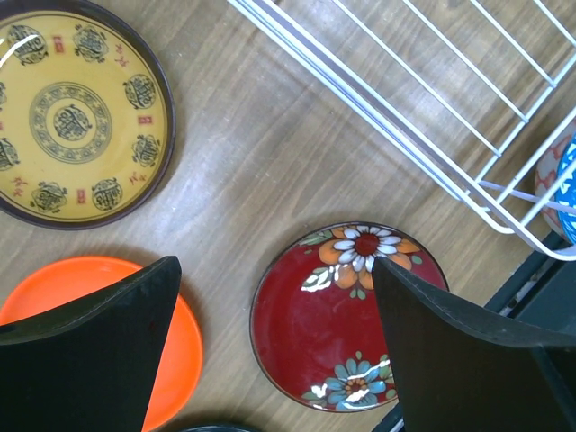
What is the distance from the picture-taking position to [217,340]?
288mm

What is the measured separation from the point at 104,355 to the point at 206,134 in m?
0.19

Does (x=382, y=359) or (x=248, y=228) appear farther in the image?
(x=382, y=359)

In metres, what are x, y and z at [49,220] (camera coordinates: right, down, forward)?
(-0.169, 0.000, 0.244)

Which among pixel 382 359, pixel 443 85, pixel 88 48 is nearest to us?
pixel 88 48

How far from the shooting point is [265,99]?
0.26 m

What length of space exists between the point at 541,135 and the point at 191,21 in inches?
10.95

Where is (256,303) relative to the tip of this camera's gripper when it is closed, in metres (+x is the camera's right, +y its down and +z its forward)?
(-0.019, 0.044, 0.115)

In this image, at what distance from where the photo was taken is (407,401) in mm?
108

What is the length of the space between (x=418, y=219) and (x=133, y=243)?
0.733 feet

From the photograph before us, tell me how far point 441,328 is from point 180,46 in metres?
0.25

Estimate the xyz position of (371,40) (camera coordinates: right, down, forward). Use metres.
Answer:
(0.059, -0.130, 0.253)

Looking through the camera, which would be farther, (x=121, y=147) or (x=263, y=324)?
(x=263, y=324)

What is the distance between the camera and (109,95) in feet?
0.80

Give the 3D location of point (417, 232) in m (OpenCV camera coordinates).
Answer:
(0.102, 0.010, 0.284)

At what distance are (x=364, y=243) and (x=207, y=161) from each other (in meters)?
0.13

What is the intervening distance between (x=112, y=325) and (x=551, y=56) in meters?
0.34

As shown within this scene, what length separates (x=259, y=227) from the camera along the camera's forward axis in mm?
273

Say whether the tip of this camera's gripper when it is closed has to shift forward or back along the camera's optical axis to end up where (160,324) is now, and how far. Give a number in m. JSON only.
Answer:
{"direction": "back", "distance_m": 0.021}

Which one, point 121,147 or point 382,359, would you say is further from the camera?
point 382,359

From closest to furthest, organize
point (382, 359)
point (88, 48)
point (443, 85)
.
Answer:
point (88, 48) → point (443, 85) → point (382, 359)

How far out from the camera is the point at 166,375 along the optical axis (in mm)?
283

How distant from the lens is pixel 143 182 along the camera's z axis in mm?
248

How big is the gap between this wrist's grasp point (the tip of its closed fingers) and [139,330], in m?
0.06

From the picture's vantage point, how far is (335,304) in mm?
282

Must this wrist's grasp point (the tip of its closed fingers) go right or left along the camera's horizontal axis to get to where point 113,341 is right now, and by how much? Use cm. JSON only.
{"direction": "left", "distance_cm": 4.2}

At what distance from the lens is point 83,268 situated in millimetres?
256
